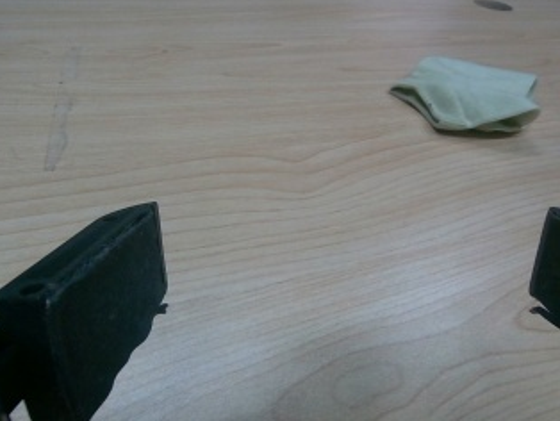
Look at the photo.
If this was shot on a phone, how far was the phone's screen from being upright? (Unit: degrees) 44°
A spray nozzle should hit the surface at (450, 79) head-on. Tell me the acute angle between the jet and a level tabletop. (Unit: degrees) 86°
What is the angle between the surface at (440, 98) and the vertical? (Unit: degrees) 57°
